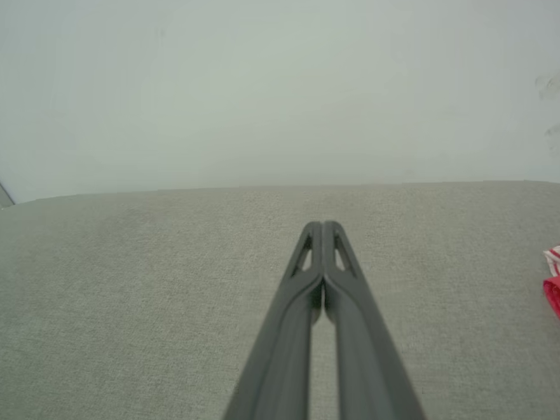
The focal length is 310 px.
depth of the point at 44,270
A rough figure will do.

about 42 centimetres

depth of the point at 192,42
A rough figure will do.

about 62 centimetres

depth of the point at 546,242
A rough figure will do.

about 31 centimetres

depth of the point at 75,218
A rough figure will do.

about 55 centimetres

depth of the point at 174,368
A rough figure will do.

about 27 centimetres

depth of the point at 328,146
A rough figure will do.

about 66 centimetres

